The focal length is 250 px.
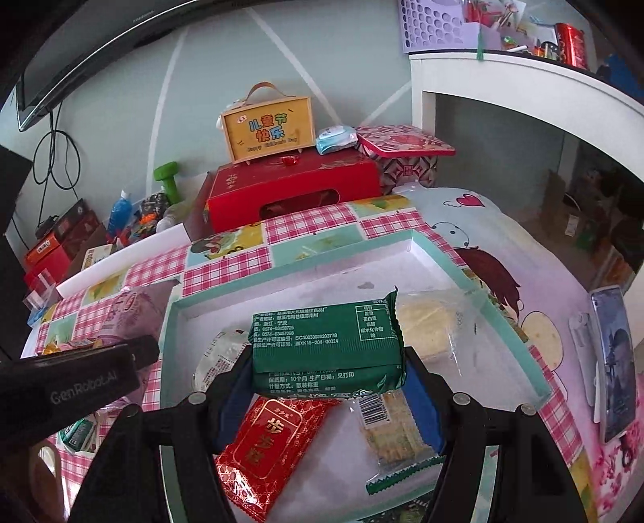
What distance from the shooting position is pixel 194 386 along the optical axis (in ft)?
0.614

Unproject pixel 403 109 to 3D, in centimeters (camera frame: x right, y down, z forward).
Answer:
(22.9, -52.2, 58.1)

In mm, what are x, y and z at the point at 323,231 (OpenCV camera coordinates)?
(-5, -69, 320)

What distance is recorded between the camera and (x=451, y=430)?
0.200 ft

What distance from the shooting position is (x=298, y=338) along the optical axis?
0.109m

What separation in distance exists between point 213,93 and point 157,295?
58.7 centimetres

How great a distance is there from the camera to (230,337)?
0.684ft

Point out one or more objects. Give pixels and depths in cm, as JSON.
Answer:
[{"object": "red packet", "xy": [269, 442], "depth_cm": 14.7}, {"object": "green packet", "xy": [326, 346], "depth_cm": 10.7}]

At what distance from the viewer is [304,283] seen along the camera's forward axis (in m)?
0.270

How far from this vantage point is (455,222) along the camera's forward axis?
314 mm

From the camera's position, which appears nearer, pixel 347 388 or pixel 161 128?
pixel 347 388

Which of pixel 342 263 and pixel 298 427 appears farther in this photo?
pixel 342 263

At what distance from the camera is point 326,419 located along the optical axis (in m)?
0.166

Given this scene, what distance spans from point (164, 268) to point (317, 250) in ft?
0.751

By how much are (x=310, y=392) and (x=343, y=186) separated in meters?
0.418

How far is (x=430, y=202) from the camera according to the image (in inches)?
14.21

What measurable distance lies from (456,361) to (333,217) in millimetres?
242

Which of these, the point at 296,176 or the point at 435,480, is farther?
the point at 296,176
